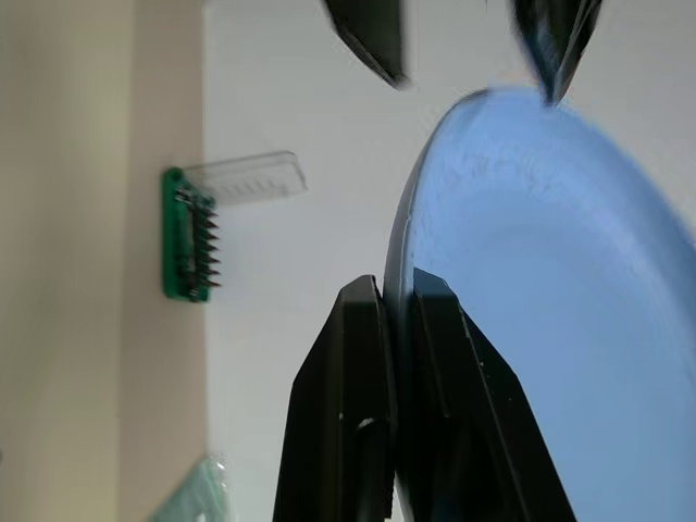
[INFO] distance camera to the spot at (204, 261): 56.4 cm
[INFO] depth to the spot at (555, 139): 16.9 cm
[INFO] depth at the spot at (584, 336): 16.4 cm
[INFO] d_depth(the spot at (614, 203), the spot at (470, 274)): 5.6 cm
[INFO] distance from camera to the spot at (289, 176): 62.2 cm
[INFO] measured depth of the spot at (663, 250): 19.4 cm
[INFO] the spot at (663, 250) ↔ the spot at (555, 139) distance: 8.0 cm
